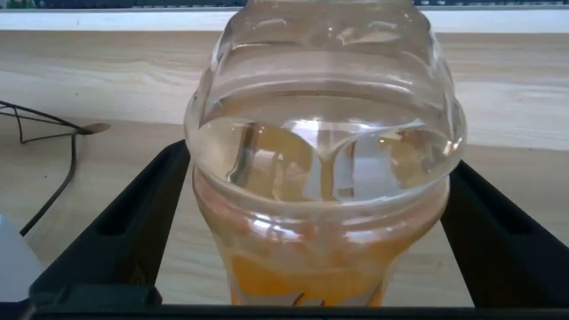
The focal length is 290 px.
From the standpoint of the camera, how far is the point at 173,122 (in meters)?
0.51

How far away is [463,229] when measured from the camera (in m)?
0.09

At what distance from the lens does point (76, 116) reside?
554mm

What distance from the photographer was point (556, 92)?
0.35 meters

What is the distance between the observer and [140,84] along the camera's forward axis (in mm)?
497

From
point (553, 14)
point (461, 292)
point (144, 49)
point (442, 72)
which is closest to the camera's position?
point (461, 292)

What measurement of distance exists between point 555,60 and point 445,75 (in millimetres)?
115

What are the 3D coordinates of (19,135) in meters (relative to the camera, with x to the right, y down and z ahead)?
(-0.425, -0.041, 0.469)

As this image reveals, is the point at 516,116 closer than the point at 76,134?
Yes

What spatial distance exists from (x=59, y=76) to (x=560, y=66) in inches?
29.53

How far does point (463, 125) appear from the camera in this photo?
393 millimetres

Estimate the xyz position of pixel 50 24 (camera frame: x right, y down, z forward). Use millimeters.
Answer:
(-293, -172, 367)

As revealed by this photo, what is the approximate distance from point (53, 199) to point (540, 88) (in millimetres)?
588

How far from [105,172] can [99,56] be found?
0.776 ft

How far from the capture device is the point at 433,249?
25.2 cm

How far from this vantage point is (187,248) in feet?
0.85

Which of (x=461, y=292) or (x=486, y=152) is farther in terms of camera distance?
(x=486, y=152)

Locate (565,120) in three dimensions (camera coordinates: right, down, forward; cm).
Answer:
(35.8, -5.1, 36.5)

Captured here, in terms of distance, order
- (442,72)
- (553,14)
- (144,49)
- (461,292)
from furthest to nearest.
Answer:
(144,49)
(442,72)
(553,14)
(461,292)

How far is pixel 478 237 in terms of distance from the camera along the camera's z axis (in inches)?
3.38

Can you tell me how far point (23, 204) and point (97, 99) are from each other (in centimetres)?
26.8

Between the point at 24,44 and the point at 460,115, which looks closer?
the point at 460,115

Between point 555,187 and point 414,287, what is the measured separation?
23.4 centimetres
